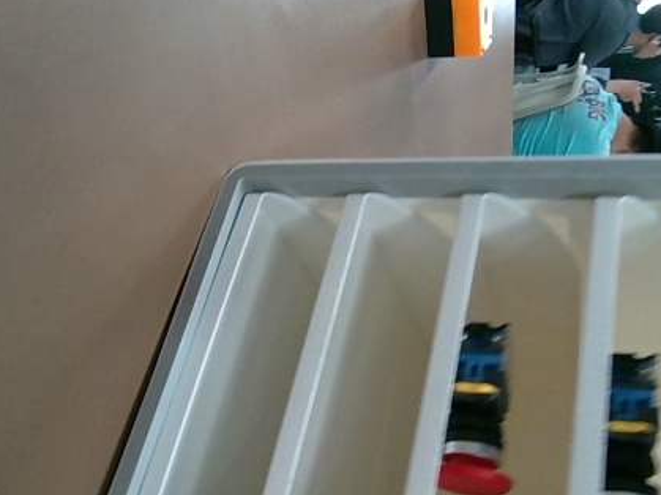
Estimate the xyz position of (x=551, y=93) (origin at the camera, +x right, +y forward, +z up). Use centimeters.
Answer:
(69.7, 195.0, 48.3)

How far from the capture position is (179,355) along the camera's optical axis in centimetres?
32.3

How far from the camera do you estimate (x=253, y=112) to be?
0.405 m

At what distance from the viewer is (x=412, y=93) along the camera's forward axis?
2.346 ft

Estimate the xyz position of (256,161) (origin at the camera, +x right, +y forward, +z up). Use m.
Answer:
(-0.048, 0.410, 0.056)

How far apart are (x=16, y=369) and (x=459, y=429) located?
0.626 ft

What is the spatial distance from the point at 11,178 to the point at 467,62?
0.839 metres

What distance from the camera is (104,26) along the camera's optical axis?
0.946ft

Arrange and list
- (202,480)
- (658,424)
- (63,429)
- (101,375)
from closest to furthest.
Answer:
(658,424)
(63,429)
(101,375)
(202,480)

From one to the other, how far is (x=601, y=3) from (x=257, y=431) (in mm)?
2843

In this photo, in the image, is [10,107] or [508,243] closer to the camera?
[10,107]

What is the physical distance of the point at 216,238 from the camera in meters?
0.353

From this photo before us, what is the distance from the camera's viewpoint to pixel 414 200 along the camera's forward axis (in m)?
0.341

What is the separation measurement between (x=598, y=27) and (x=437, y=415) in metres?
2.845

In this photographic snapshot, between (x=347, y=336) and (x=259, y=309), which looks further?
(x=259, y=309)

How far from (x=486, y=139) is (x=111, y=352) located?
0.982 meters

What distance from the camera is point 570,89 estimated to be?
6.451 ft

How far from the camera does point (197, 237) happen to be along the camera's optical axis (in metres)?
0.357

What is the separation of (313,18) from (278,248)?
0.670ft

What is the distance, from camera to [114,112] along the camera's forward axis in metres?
0.295

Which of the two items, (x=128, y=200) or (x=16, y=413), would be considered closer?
(x=16, y=413)

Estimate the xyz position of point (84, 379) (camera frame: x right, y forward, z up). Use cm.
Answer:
(-11.5, 28.3, -6.2)

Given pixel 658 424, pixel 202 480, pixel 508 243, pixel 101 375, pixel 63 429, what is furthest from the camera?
pixel 508 243
